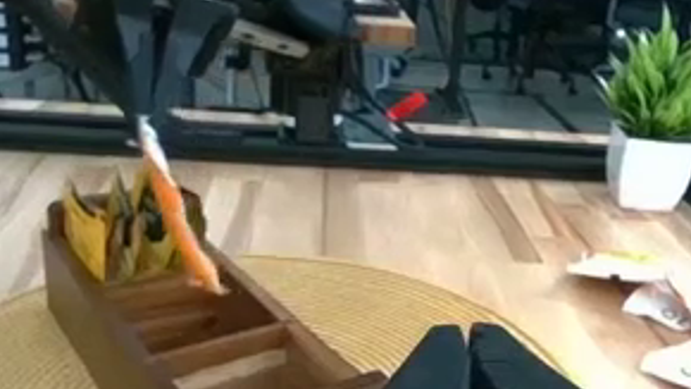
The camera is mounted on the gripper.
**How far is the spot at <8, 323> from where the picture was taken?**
17.3 in

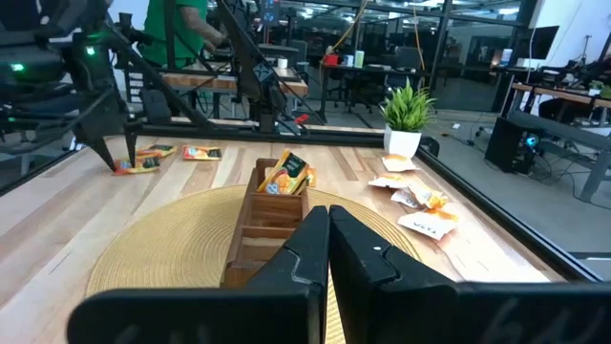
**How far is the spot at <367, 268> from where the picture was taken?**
2.6 in

